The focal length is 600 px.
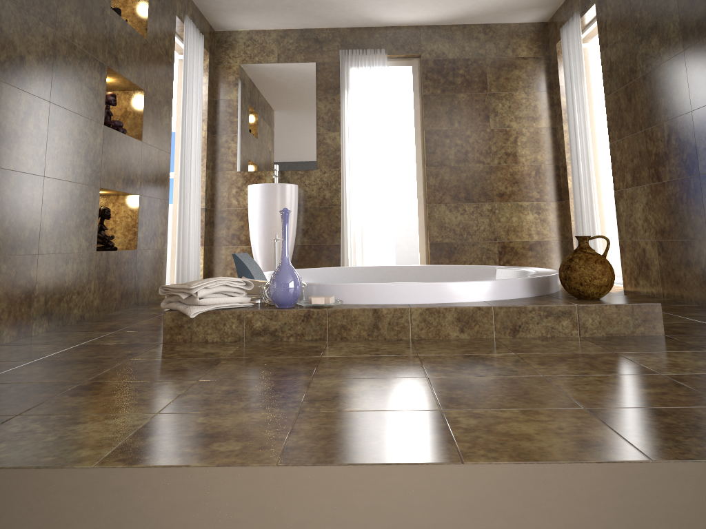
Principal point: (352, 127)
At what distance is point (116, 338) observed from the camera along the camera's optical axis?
2.54 metres

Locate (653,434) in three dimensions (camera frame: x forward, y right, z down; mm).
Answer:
(1191, 601, 615)

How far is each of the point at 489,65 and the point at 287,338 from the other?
4.11 metres

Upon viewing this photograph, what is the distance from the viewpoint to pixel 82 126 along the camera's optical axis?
3169 mm

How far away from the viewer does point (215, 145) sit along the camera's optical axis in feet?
19.1

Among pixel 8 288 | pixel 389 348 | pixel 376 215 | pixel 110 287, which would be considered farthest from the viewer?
pixel 376 215

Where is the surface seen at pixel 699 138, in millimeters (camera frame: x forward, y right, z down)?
(3277, 1905, 58)

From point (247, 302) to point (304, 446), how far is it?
4.63ft

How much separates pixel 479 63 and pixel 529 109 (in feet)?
2.16

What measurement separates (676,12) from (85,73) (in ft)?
11.1

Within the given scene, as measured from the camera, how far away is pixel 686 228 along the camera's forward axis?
3.44 m

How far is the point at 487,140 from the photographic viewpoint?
574cm

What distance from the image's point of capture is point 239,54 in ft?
19.6

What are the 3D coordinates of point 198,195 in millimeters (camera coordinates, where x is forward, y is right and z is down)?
(5137, -1334, 590)

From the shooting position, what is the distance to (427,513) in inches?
34.4

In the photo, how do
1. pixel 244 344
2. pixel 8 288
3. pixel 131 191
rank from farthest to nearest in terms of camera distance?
pixel 131 191
pixel 8 288
pixel 244 344

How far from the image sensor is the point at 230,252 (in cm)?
562

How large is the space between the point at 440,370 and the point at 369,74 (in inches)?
167

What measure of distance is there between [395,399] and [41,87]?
86.7 inches

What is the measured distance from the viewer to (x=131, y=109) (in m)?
4.04

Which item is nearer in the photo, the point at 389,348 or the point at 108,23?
the point at 389,348

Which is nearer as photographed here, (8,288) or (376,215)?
(8,288)

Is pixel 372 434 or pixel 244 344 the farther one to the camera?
pixel 244 344
